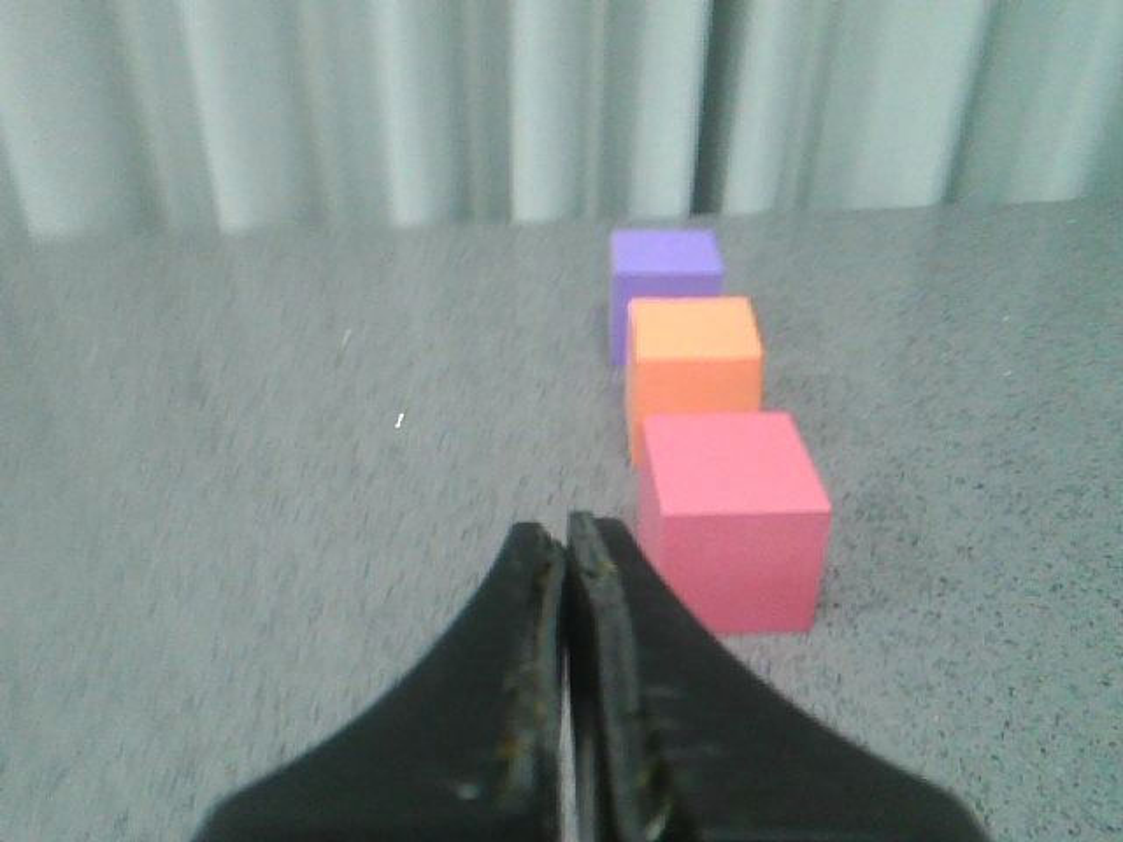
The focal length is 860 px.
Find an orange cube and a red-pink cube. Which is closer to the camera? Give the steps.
Orange cube: pixel (695, 349), depth ~ 39.4 cm
Red-pink cube: pixel (734, 504), depth ~ 30.3 cm
Depths: 30.3 < 39.4
Closer to the camera: red-pink cube
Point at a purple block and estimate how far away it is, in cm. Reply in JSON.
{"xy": [657, 262], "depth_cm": 48.3}
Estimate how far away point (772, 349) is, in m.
0.519
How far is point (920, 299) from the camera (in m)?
0.574
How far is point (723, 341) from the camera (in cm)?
40.0
